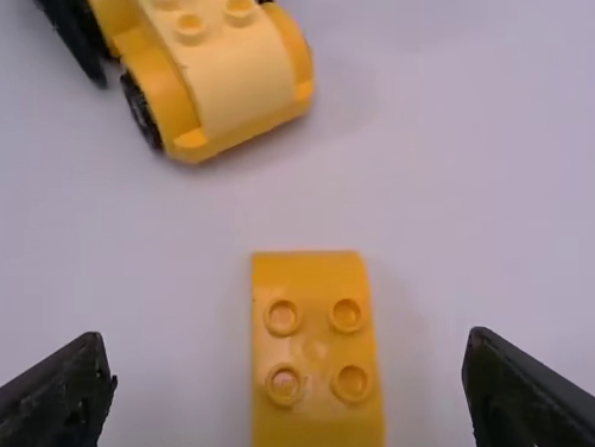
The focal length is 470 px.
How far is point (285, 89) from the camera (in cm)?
14.5
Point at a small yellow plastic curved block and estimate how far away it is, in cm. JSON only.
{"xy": [316, 360], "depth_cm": 11.1}
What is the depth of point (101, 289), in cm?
14.1
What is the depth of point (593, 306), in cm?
15.0
